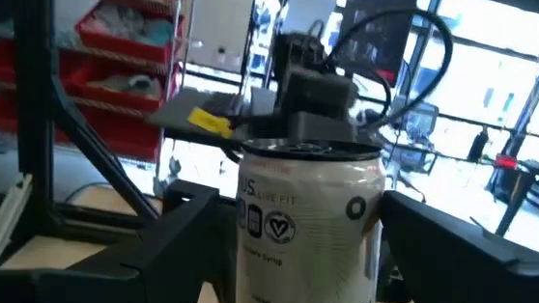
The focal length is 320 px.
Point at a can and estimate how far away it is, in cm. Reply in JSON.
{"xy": [310, 189], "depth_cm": 9.3}
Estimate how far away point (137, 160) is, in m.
2.110
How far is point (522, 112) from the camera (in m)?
3.555
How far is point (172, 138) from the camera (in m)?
1.027
